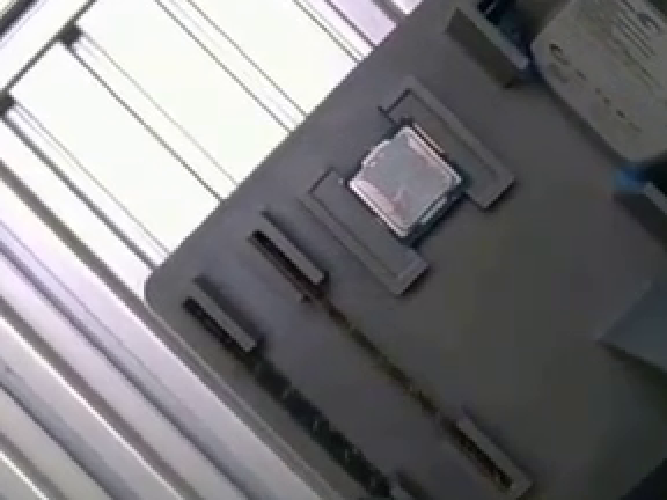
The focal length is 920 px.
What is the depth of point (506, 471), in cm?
34.2
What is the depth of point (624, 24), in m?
0.257
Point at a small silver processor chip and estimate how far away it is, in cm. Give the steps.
Position in the image: (404, 179)
Opposite edges: (373, 149), (437, 213)
Span in pixels = √((437 − 373)² + (213 − 149)²) = 91 px
Physical span ≈ 3.4 cm
Distance = focal length × physical span ÷ span in pixels = 920 × 3.4 ÷ 91 = 34.4 cm
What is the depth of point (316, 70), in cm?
36.6
